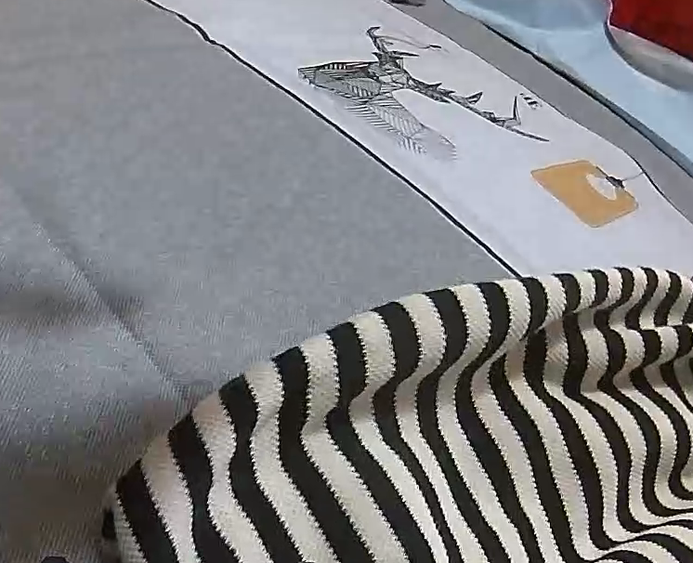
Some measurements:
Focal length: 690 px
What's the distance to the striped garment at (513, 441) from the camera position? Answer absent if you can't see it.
21.3 cm.

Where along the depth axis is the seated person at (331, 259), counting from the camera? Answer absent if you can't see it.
absent

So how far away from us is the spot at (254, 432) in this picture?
17.0 cm.

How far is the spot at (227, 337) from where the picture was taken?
24.9 cm.

